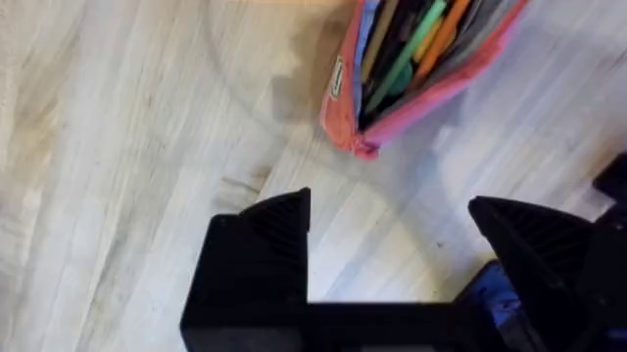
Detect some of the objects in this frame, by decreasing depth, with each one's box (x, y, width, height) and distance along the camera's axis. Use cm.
pink pencil case: [320, 0, 209, 159]; 32.3 cm
orange pen: [409, 0, 61, 90]; 30.4 cm
brown pencil: [362, 0, 37, 82]; 29.9 cm
green pen: [365, 0, 82, 113]; 29.2 cm

